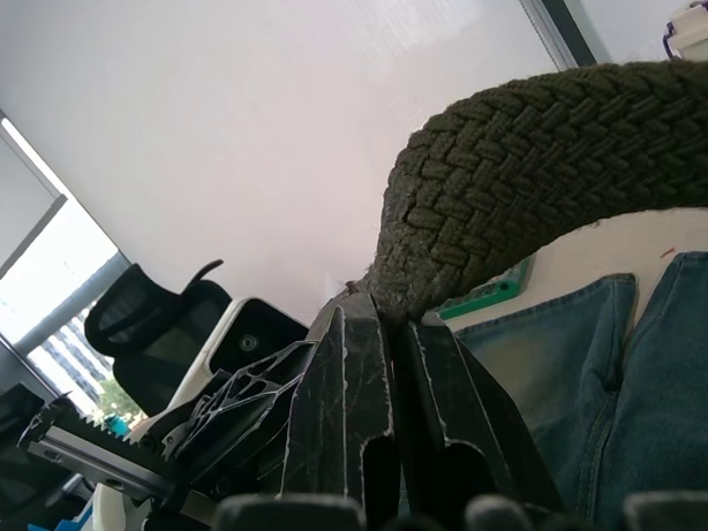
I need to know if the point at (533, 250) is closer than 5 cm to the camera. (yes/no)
no

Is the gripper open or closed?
The gripper is closed, with its fingertips pinched together at the end of the strap.

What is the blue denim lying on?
A pale, flat surface

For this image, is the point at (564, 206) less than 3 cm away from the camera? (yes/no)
no

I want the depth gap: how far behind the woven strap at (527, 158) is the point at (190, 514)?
roughly 5.6 cm

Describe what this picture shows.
A tilted wrist-camera view shows a black gripper at the end of a thick, dark olive woven strap, with blue denim on a pale surface, a green-edged object, and a black mesh chair near a bright window.

